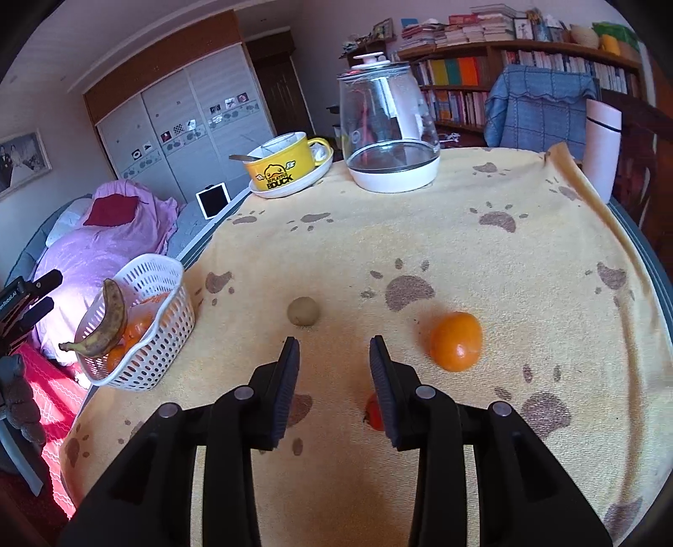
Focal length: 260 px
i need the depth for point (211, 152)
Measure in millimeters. I'd estimate 2982 mm.
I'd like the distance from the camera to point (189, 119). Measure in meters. Its depth is about 2.610 m.
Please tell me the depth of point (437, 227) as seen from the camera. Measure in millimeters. It's roughly 273 mm from the lens.
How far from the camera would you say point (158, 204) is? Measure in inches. Approximately 70.2 in.
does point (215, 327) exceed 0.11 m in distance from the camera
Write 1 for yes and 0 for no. 1
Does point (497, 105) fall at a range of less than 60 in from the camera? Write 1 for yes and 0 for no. 1
